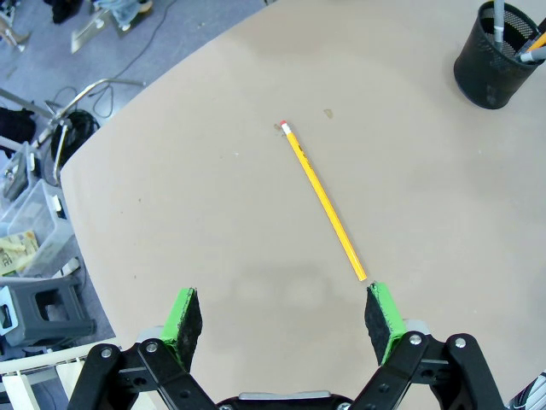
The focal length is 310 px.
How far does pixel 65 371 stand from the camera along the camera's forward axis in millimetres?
914

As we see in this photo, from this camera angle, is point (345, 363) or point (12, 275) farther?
point (12, 275)

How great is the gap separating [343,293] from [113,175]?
0.325 meters

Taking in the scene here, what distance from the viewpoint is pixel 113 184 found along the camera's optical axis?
37.8cm

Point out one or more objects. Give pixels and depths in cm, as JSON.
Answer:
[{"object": "holder", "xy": [498, 53], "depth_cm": 19.5}, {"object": "pencil", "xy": [325, 199], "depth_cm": 30.6}]

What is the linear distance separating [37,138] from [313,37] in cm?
219.1

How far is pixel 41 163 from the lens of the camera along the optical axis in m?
1.593

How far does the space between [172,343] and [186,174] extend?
10.51 inches

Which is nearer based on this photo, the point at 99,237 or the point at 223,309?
the point at 223,309

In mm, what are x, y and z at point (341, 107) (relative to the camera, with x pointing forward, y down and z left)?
(320, -111, -76)

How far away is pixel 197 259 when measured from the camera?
0.335 meters

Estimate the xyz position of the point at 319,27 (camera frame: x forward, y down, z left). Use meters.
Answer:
(0.340, -0.227, -0.059)

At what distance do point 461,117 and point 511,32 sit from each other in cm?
12.1

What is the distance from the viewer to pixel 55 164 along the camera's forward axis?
1414 millimetres

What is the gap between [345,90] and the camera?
32.1 centimetres

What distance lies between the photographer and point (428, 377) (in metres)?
0.096

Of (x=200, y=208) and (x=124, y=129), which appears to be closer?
(x=200, y=208)

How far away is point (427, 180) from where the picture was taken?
11.37 inches
